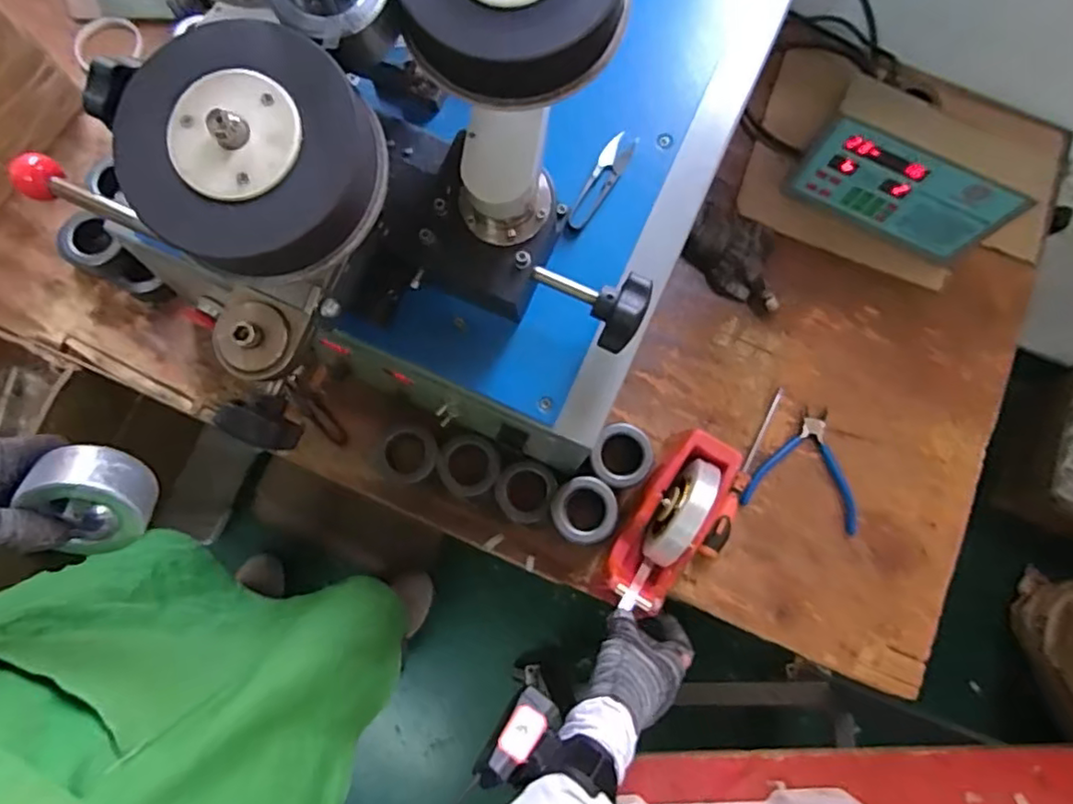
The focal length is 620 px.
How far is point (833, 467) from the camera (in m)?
0.724
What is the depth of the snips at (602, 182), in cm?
55.9
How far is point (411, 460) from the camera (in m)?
0.696
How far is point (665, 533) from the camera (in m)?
0.598
